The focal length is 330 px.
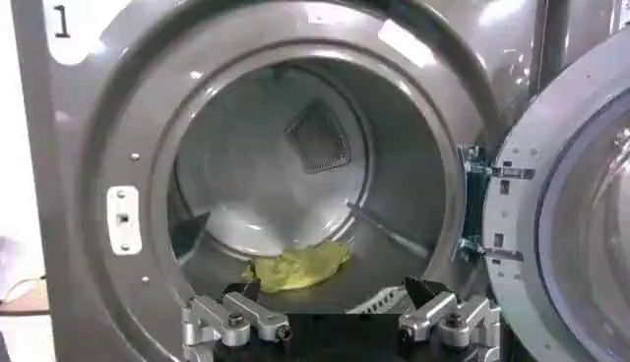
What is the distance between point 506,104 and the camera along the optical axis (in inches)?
7.71

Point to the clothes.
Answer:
(296, 267)
